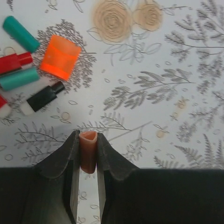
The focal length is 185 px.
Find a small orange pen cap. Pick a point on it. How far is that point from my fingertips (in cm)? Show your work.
Where the fingertips would meet: pixel (88, 136), depth ≈ 14.9 cm
Small orange pen cap: pixel (88, 154), depth ≈ 12.3 cm
Forward = object depth - fingertip depth = 12.3 - 14.9 = -2.6 cm
Right of the fingertips ≈ 0.1 cm
Down from the fingertips ≈ 0.9 cm
Straight-line distance = √(forward² + right² + down²) = √((-2.6)² + 0.1² + 0.9²) = 2.8 cm
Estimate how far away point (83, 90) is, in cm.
17.4
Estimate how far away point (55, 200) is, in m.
0.054
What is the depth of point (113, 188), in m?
0.047
